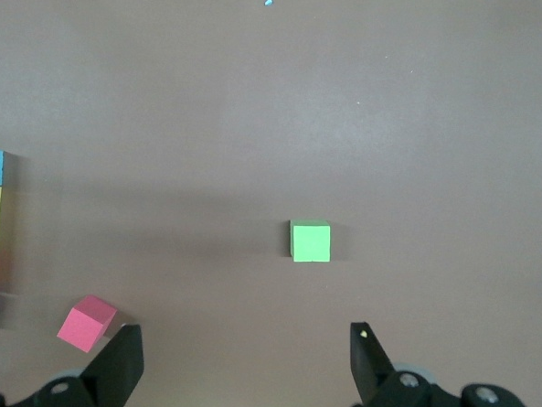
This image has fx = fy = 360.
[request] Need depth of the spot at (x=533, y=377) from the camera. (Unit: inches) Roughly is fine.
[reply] approximately 26 in
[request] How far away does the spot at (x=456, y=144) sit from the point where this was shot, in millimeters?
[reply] approximately 605 mm
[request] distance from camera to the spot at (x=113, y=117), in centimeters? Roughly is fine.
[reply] approximately 60 cm
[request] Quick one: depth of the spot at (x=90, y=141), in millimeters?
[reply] approximately 608 mm
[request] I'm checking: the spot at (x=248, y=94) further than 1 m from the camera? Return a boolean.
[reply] false
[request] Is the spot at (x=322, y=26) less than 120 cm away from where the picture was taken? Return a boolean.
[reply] true
